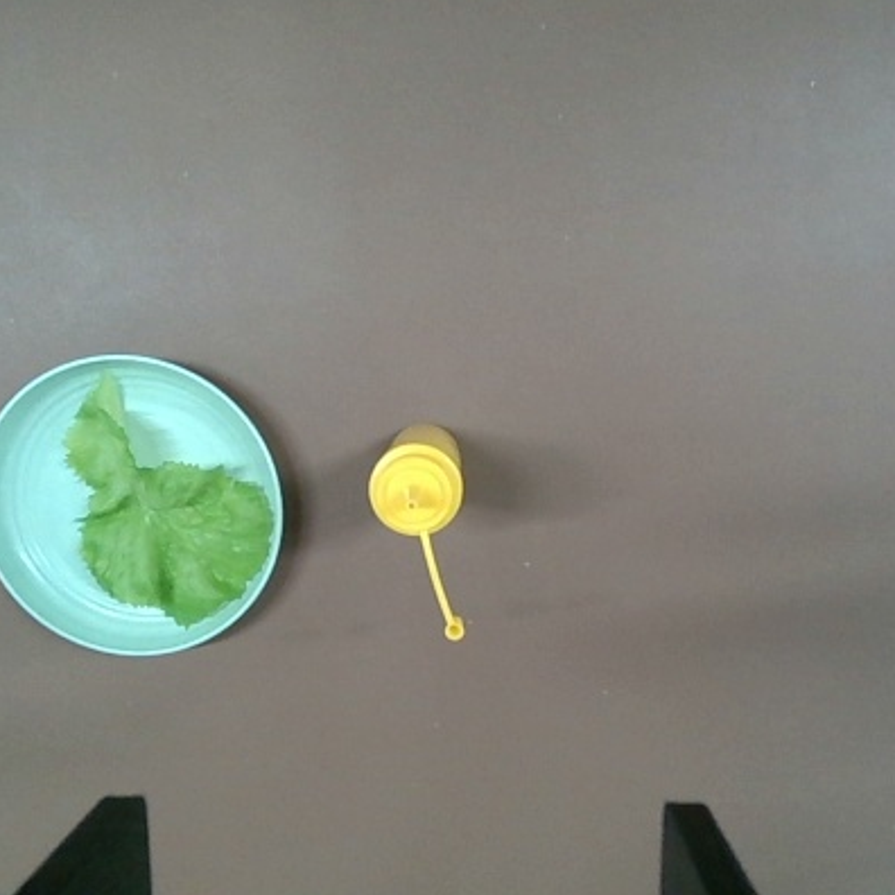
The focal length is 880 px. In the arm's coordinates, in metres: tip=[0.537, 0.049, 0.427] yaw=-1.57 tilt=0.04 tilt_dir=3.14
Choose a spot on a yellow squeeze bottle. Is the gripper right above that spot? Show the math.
Yellow squeeze bottle: pixel (416, 487)
Spot straight below the gripper: (448, 491)
Error right in the image ≈ -0.013 m
Error up in the image ≈ 0.024 m
Image right, in the arm's axes = (cos(yaw), sin(yaw)) = (cos(-1.57), sin(-1.57)) = (0.001, -1.000)
Image up, in the arm's axes = (-sin(yaw), cos(yaw)) = (1.000, 0.001)
Move = error right * image right + error up * image up = -0.013 * (0.001, -1.000) + 0.024 * (1.000, 0.001) = (0.024, 0.013) m
Target = tip + move = (0.537, 0.049) + (0.024, 0.013) = (0.561, 0.062) m
Distance to move = sqrt(0.024^2 + 0.013^2) = 0.027 m
Lined up (within 0.02 m)? 0.027 >= 0.02, so no
